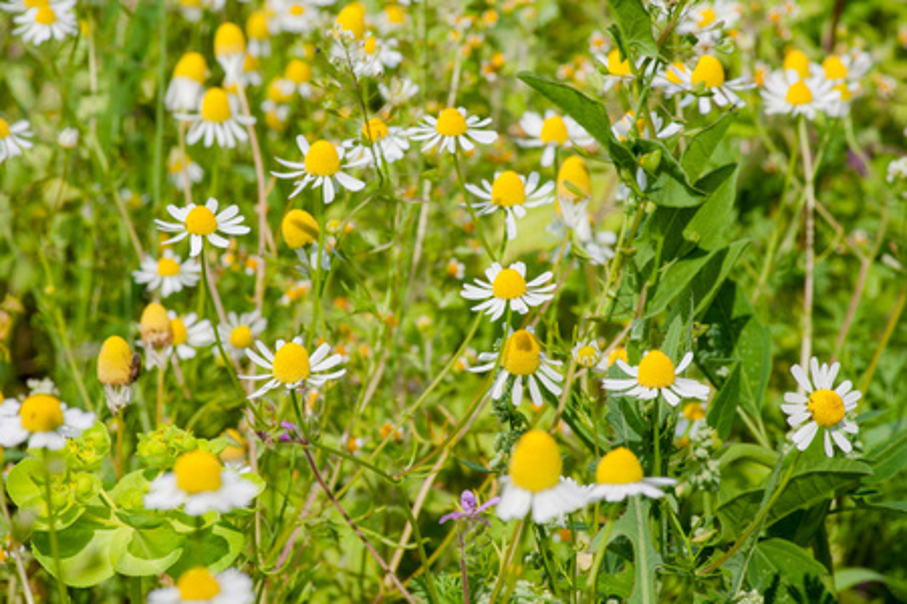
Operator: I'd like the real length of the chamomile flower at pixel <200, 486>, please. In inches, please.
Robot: about 0.8 in
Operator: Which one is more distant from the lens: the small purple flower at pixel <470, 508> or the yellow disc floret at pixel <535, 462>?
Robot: the small purple flower
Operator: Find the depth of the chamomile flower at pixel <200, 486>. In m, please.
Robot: about 0.260 m
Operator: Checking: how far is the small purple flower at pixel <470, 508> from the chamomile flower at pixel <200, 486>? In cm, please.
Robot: about 6.5 cm
